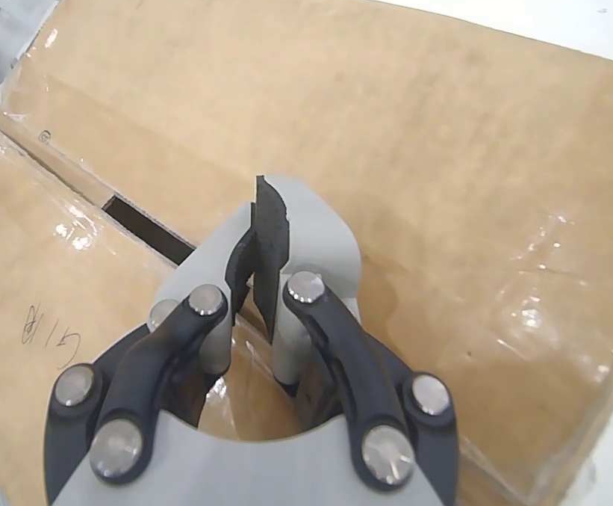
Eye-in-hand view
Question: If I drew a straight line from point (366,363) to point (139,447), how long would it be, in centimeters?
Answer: 4.4 cm.

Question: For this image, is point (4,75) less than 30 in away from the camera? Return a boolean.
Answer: False

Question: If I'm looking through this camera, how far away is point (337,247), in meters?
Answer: 0.097 m.

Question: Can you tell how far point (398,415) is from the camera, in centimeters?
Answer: 7.0 cm.

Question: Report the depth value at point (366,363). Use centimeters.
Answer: 7.6 cm.

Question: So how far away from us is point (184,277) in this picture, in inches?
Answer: 3.6 in.

